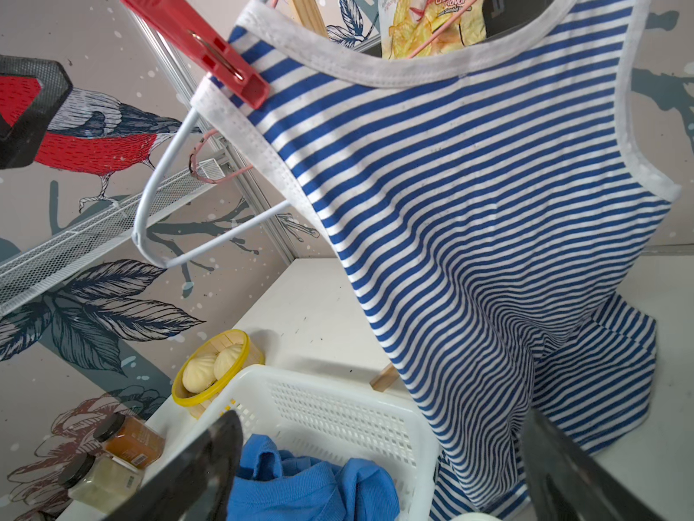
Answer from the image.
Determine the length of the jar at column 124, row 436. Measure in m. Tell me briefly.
Approximately 0.110 m.

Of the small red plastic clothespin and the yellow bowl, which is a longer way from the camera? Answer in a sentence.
That's the yellow bowl.

